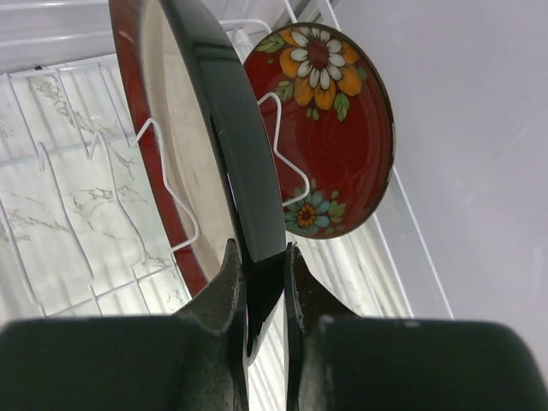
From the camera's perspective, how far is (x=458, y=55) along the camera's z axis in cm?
25.7

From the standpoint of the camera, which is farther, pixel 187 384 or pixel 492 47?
pixel 492 47

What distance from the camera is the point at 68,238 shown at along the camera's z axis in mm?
255

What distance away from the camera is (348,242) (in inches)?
14.07

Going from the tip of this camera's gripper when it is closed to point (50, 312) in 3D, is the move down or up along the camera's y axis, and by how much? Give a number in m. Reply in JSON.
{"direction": "down", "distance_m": 0.057}

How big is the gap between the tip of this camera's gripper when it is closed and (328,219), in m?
0.122

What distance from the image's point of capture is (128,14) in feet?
0.541

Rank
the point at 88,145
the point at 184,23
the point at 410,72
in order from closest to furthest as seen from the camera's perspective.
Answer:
1. the point at 184,23
2. the point at 88,145
3. the point at 410,72

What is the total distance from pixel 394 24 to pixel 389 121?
0.142 meters

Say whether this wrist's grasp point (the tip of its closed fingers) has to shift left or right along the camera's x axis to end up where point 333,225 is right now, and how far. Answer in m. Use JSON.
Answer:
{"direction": "right", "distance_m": 0.049}

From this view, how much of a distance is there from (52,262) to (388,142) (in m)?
0.253

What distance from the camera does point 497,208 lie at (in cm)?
28.1

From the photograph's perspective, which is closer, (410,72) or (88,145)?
(88,145)

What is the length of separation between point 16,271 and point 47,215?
44 millimetres

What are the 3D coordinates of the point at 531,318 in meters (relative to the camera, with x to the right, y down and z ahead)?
(0.231, 0.101, 0.295)

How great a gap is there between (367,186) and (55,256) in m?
0.234

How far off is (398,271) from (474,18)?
275 mm

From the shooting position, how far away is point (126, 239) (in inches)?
10.66

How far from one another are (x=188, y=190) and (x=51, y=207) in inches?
4.65

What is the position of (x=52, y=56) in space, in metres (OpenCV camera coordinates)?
(-0.173, -0.117, 0.260)

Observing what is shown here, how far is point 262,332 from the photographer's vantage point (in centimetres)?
11.4

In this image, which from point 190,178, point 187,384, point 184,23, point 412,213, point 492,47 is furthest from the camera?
point 412,213

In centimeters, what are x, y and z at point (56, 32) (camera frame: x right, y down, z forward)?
(-15.4, -12.5, 23.7)

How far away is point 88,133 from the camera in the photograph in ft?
0.895

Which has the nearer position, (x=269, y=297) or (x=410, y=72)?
(x=269, y=297)

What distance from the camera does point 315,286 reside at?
0.096 m

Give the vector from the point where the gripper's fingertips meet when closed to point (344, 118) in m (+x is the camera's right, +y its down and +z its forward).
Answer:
(0.052, -0.081, 0.083)
